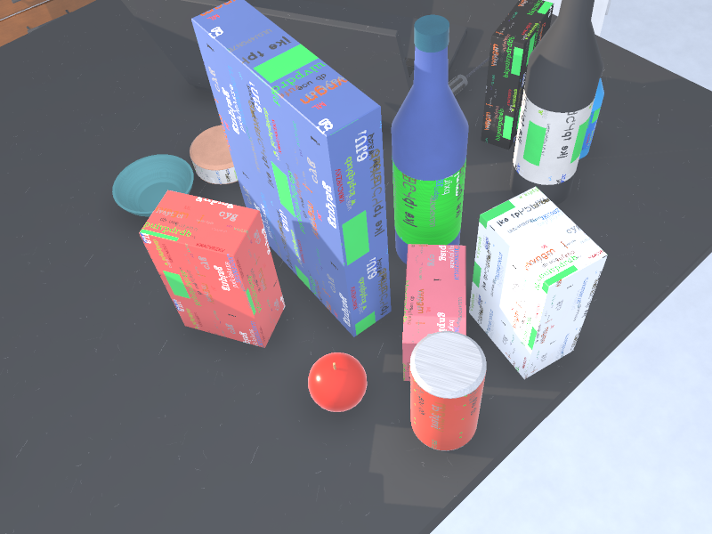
[request] I need to know which of pixel (161, 486) and the can seen at (446, 389) is farther from the camera. Reply in plain English.
[reply] Pixel (161, 486) is more distant.
[request] Distance from camera to the box seen at (533, 280): does it exceed 40 inches?
[reply] nope
[request] Range to pixel (411, 216)? Round it. Reply in plain English.
[reply] The depth is 29 inches.
[request] Find the distance between the can seen at (446, 389) and pixel (161, 486). Round it. Reply in plain English.
[reply] Somewhere around 12 inches.
[request] Of the bottle seen at (429, 148) and pixel (518, 518), which one is farther from the camera? Reply in plain English.
[reply] Pixel (518, 518), I'd say.
